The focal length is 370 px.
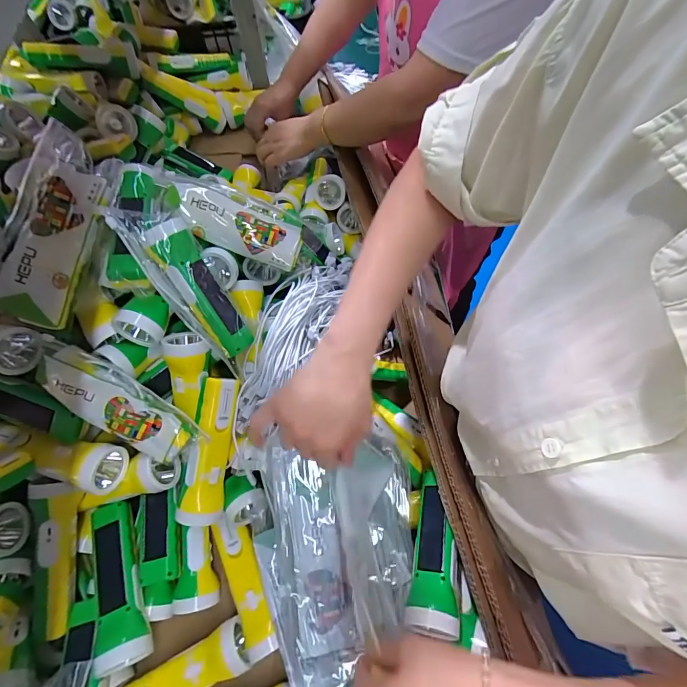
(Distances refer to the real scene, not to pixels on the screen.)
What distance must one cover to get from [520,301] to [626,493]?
118 millimetres

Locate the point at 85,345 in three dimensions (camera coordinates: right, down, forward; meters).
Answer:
(-0.296, 0.003, 0.431)

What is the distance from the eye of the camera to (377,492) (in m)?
0.42

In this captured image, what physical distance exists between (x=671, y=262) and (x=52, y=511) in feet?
1.84

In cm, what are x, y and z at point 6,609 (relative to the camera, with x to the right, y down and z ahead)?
(-33.7, 26.6, 37.5)

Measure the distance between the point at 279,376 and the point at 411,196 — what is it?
24.3 centimetres

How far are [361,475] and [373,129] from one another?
0.47 metres

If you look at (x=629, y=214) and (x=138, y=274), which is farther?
(x=138, y=274)

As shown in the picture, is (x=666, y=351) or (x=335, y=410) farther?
(x=335, y=410)

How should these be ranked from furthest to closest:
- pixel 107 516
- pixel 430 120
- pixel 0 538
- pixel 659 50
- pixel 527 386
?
pixel 107 516 → pixel 0 538 → pixel 430 120 → pixel 527 386 → pixel 659 50

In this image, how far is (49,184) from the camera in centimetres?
37.8

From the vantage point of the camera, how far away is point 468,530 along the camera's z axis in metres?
0.39

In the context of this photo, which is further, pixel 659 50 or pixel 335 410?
pixel 335 410

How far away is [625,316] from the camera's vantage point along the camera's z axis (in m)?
0.19

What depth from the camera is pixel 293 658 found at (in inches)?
15.81

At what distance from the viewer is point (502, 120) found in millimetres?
252

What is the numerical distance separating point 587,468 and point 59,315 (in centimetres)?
48.9

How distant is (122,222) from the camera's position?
0.38 m

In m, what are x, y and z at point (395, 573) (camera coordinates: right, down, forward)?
(0.060, 0.261, 0.427)

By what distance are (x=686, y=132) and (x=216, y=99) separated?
2.823ft

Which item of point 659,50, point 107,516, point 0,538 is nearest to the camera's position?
point 659,50

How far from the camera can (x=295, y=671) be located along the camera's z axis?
0.40m

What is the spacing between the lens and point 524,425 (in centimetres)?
23.8
